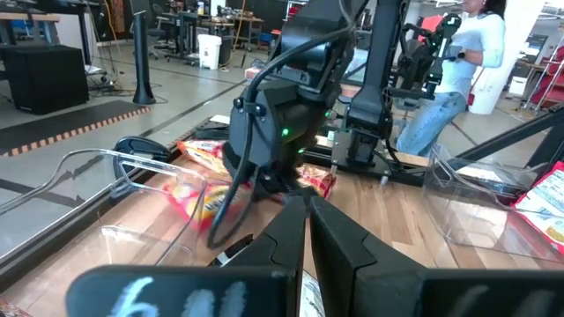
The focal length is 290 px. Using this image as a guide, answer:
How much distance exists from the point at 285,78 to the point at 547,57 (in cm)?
599.0

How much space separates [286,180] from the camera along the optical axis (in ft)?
1.261

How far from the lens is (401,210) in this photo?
1.688ft

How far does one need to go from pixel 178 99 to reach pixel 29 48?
1508mm

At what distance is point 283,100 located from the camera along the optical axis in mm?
278

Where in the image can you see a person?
(458, 53)

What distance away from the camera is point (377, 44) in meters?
0.490

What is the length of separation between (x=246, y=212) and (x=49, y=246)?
242 millimetres

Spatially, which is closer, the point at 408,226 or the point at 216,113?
the point at 408,226

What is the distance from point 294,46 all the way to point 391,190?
38.9 cm

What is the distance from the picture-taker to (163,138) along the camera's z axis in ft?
8.696

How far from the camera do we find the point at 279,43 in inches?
12.34

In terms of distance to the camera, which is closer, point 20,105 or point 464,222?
point 464,222

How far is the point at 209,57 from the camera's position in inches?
207.99

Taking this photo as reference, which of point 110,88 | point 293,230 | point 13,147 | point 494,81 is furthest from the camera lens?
point 494,81

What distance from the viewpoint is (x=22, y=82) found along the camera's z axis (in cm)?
259.9

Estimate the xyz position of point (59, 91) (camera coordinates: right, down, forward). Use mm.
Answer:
(-2253, -701, 2834)

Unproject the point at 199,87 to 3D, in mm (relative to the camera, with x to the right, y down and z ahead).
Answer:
(-1286, -1119, 4346)
